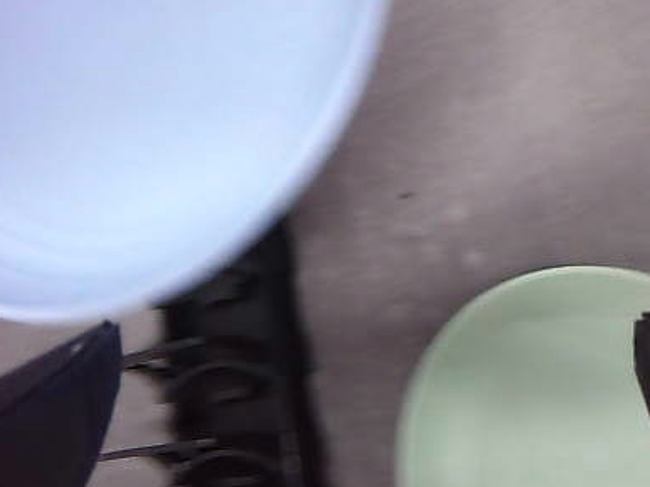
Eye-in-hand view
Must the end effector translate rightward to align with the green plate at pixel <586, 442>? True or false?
True
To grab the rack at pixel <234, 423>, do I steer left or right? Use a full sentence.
For alignment with the rack at pixel <234, 423>, the direction of travel is left.
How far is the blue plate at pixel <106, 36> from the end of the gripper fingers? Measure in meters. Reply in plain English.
Straight-line range from the fingertips to the blue plate at pixel <106, 36>: 0.178m.
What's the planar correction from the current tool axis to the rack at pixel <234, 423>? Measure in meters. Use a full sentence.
Aligning the claw with the rack at pixel <234, 423> in the gripper's frame takes 0.086m to the left and 0.218m down.
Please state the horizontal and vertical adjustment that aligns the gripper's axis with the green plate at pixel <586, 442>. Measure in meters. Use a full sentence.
To line the gripper up with the green plate at pixel <586, 442> in its own frame, it should move 0.093m to the right and 0.155m down.
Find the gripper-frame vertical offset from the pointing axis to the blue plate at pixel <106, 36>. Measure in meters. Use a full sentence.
In the tool frame, the vertical correction needed to align with the blue plate at pixel <106, 36> is 0.029m up.
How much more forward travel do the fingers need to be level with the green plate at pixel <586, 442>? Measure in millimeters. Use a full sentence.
The gripper's remaining advance to be level with the green plate at pixel <586, 442> is 167mm.
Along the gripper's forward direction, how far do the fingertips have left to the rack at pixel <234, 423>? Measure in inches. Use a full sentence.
The gripper's remaining advance to be level with the rack at pixel <234, 423> is 10.3in.
